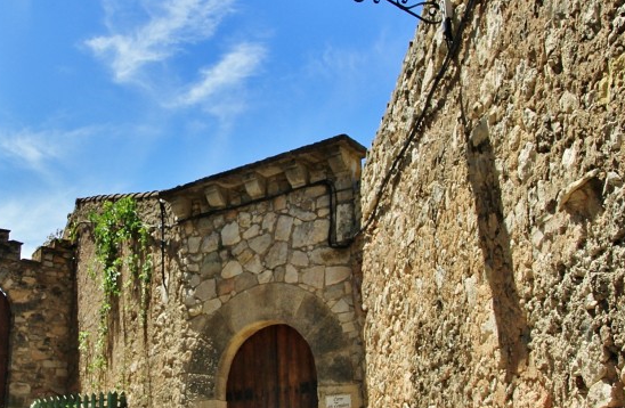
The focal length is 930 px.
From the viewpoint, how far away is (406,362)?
6102 millimetres

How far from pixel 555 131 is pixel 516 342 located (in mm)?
1006

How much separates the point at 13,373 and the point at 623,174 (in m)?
11.2

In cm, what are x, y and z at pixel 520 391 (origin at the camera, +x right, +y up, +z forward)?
(88, -80, 410)

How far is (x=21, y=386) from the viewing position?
41.9 feet

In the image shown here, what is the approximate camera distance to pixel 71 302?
44.1 feet

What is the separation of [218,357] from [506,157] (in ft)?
15.5

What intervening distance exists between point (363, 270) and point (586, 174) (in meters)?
4.22

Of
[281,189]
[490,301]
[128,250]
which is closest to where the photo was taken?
[490,301]

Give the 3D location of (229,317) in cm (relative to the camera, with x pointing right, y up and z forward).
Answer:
(-75, -102, 837)

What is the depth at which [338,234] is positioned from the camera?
783 centimetres

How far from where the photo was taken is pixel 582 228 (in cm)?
349

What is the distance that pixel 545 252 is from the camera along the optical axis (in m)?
3.82

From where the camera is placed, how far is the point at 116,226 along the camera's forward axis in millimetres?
10346

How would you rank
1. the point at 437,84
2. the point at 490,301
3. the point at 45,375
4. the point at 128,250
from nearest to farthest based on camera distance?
the point at 490,301
the point at 437,84
the point at 128,250
the point at 45,375

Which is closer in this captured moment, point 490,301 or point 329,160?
point 490,301

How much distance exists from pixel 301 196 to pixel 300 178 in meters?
0.18

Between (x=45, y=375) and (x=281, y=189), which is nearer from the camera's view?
(x=281, y=189)

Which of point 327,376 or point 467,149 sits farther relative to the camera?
point 327,376

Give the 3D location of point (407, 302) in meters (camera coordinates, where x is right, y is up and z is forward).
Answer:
(0.60, -0.63, 6.09)

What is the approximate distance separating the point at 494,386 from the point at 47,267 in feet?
33.5

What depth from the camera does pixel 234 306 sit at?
27.4 ft

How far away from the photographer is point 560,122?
3655 mm
